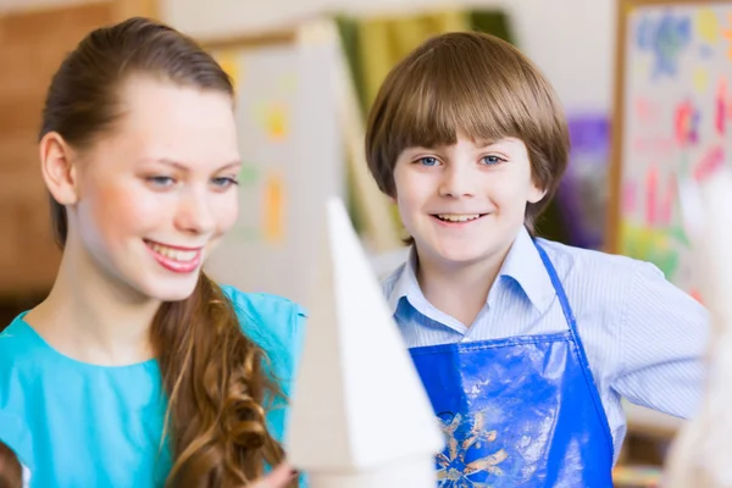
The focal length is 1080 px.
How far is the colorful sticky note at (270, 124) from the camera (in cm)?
376.4
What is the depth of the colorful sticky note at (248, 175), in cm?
382.0
